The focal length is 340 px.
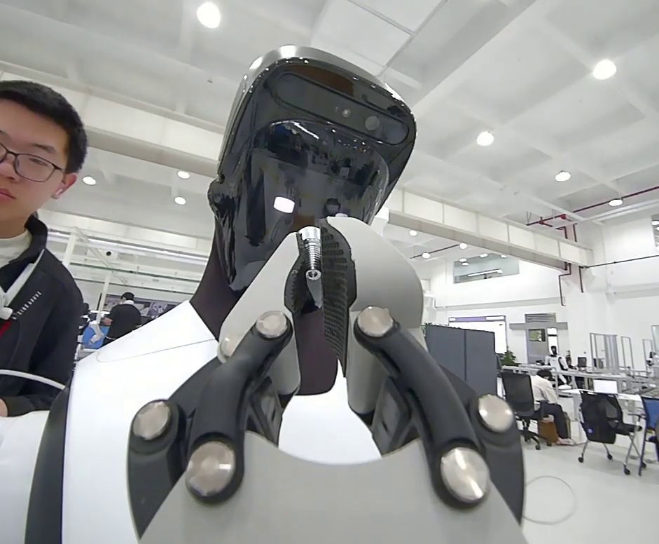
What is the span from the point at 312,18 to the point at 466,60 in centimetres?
169.3

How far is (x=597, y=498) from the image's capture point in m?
2.90

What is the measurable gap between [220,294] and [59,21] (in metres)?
5.04

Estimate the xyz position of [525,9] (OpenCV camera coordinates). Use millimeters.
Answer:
(1799, -2414, 2732)

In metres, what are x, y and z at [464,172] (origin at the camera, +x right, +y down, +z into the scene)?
(2.244, -1.677, 5.506)

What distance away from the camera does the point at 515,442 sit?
67mm

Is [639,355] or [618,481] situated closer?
[618,481]

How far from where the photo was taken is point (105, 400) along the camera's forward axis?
23.4cm

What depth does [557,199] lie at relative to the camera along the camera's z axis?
6.11 metres

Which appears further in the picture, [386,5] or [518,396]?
[518,396]

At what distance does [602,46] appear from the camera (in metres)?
3.15

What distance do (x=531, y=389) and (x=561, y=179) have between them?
3620 mm

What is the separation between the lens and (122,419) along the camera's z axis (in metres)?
0.23

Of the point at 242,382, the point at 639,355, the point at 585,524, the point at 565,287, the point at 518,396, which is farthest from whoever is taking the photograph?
the point at 565,287

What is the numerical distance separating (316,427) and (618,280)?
7.86m

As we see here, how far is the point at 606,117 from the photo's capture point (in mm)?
4097

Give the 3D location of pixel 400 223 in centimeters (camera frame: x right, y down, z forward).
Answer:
(120.4, -85.7, 601.1)

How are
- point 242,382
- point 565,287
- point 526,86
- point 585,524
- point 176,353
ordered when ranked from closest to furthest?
1. point 242,382
2. point 176,353
3. point 585,524
4. point 526,86
5. point 565,287

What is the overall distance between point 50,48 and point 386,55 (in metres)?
3.98

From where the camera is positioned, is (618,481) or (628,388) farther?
(628,388)

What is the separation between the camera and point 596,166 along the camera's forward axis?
195.55 inches

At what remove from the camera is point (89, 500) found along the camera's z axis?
0.645 feet

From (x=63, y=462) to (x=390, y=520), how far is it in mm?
239
